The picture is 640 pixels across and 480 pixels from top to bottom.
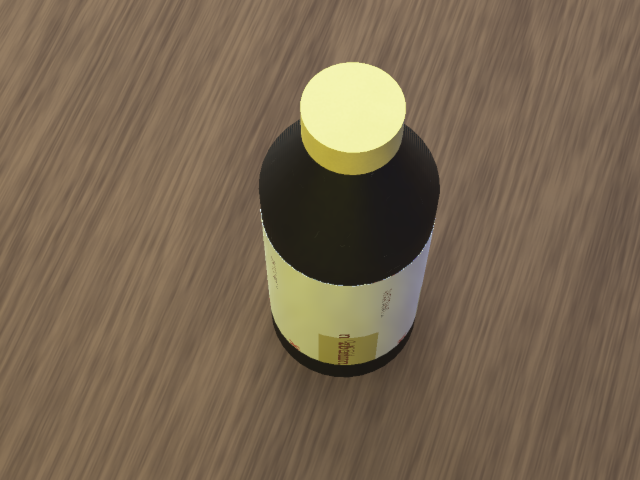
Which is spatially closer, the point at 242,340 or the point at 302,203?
the point at 302,203

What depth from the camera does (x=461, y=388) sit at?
0.457 meters

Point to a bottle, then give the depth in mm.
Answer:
[347, 223], 353 mm

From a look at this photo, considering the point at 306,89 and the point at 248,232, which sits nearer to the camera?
the point at 306,89

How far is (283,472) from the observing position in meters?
0.443

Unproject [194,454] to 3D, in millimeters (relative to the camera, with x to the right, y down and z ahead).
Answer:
(-48, 82, 446)

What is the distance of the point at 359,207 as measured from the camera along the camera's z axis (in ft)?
1.146

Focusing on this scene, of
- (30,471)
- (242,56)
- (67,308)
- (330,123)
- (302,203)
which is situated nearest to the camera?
(330,123)

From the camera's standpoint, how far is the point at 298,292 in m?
0.394

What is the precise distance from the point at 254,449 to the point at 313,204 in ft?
0.436

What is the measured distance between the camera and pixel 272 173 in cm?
36.6

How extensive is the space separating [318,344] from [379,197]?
0.098 meters

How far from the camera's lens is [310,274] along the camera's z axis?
1.230 ft

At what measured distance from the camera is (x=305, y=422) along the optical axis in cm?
45.1

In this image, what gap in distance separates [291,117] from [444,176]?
0.071 metres

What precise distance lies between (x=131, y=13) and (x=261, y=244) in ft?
0.431

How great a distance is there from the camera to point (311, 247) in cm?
36.1

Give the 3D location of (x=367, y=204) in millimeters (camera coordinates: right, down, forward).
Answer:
(14, -11, 349)
